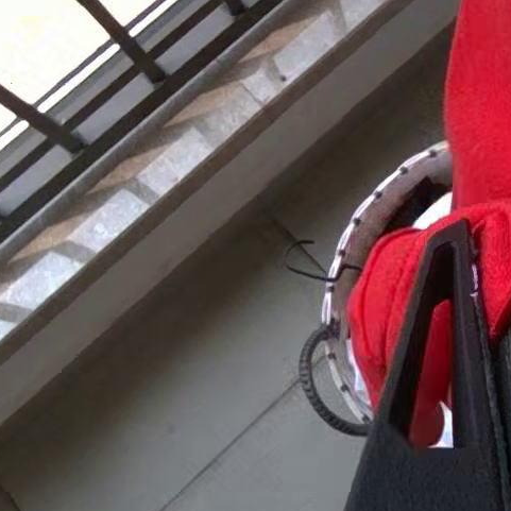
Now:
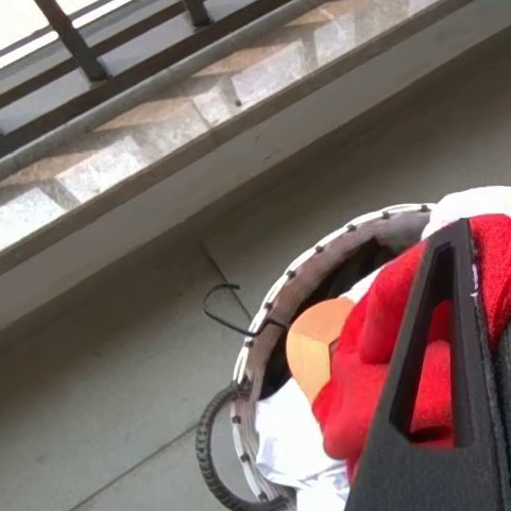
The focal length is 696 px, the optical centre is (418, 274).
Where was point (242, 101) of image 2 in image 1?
[286, 76]
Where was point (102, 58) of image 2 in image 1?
[159, 60]
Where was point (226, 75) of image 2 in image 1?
[268, 55]
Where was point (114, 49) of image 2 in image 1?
[167, 50]
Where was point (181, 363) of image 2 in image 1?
[275, 327]
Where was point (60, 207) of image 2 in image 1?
[145, 202]
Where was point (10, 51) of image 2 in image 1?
[82, 68]
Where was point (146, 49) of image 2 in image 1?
[194, 44]
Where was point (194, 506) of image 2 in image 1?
[311, 444]
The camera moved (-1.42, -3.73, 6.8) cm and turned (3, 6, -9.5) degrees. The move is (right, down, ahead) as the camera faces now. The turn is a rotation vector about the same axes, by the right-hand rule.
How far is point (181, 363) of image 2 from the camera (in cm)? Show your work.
Same point in image 1: (275, 327)
Lens distortion: small
Corrected for the turn = (275, 327) rotated by (-3, -6, 9.5) degrees = (186, 334)
Parallax in y = 334 - 363 = -29 px
Pixels from centre = 334 - 274 = 60 px
Depth = (focal length · move down - pixels from centre · move ahead) / parallax = (696 · (-3.73) - 60 · 6.8) / (-29) = (-2596.08 - 408) / (-29) = -3004.08 / (-29) = 103.6 cm
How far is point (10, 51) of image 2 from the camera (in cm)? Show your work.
Same point in image 1: (82, 68)
Lens distortion: small
Corrected for the turn = (82, 68) rotated by (-3, -6, 9.5) degrees = (32, 36)
Parallax in x = 32 - 10 = 22 px
Pixels from centre = 32 - 418 = -386 px
Depth = (focal length · move right - pixels from centre · move ahead) / parallax = (696 · (-1.42) - (-386) · 6.8) / 22 = (-988.32 - (-2624.8)) / 22 = 1636.48 / 22 = 74.4 cm
